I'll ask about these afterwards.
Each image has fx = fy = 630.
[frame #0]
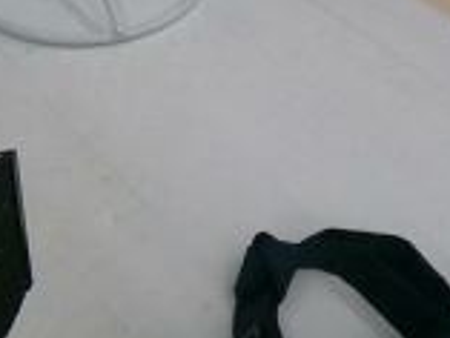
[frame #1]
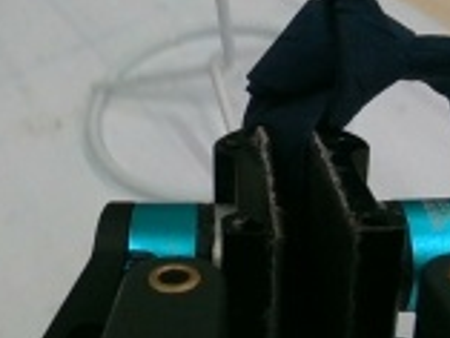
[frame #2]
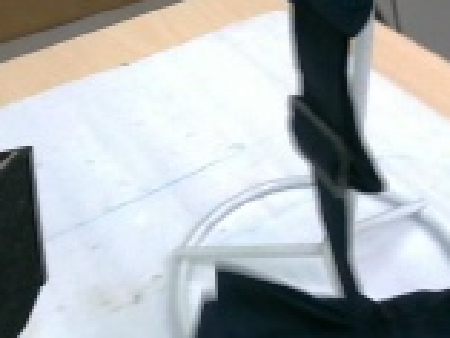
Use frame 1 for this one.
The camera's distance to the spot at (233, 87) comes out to 33 centimeters.
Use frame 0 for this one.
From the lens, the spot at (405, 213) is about 26 centimeters away.
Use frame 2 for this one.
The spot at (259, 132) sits 38 centimeters from the camera.
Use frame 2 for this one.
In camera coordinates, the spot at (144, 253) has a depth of 31 centimeters.
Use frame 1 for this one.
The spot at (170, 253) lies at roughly 8 centimeters from the camera.
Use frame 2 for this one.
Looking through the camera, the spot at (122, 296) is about 29 centimeters away.
